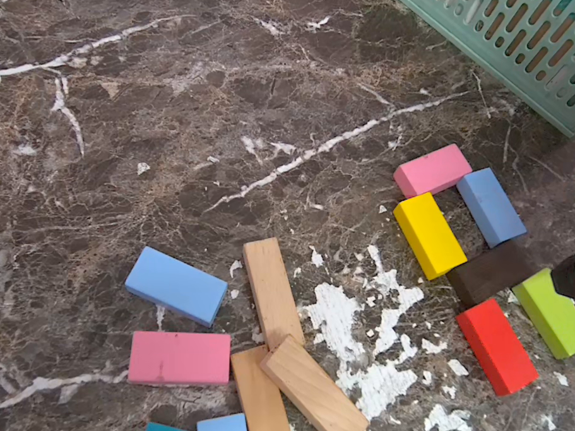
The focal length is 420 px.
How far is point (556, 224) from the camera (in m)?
0.37
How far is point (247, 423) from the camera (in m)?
0.26
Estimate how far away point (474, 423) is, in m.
0.29
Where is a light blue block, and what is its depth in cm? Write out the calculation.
Location: (161, 279)
Edges: (134, 267), (219, 305)
Span in pixels = √((219 − 134)² + (305 − 267)²) = 93 px
Physical span ≈ 6.1 cm
Depth = focal length × physical span ÷ span in pixels = 420 × 6.1 ÷ 93 = 27.5 cm
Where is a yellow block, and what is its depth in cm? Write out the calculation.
Location: (418, 214)
Edges: (410, 198), (448, 271)
Span in pixels = √((448 − 410)² + (271 − 198)²) = 82 px
Physical span ≈ 6.1 cm
Depth = focal length × physical span ÷ span in pixels = 420 × 6.1 ÷ 82 = 31.2 cm
